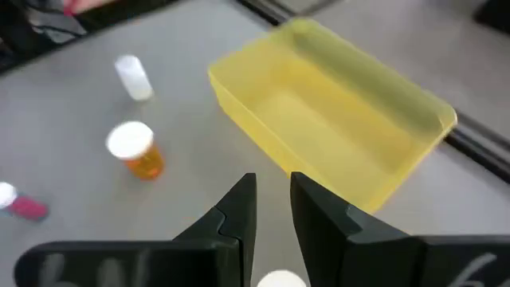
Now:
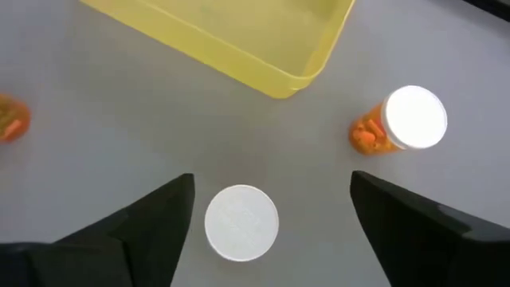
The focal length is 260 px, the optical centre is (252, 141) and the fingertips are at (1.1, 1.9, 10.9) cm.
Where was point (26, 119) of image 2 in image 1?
[160, 169]
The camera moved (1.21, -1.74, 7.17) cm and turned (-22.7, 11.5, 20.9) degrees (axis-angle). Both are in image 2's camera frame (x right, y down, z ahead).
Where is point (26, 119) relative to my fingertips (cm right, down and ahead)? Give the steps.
Same point in image 1: (160, 169)
Lens distortion: small
With the camera's turn undone = (160, 169) rotated by (22.7, -11.5, -20.9) degrees = (94, 109)
Disparity in x = 94 - 26 = 68 px
Pixels from centre = 94 - 252 = -158 px
Depth = (focal length * move right - pixels from centre * move ahead) / disparity = (260 * 1.21 - (-158) * 7.17) / 68 = (314.6 - (-1132.86)) / 68 = 1447.46 / 68 = 21.3 cm
Right of the camera ≈ -18.8 cm
Down from the camera ≈ -1.9 cm
Offset = (right, down, depth) - fingertips = (-18.8, -1.9, 21.3) - (1.1, 1.9, 10.9) = (-19.9, -3.8, 10.4) cm
Between the fingers? no
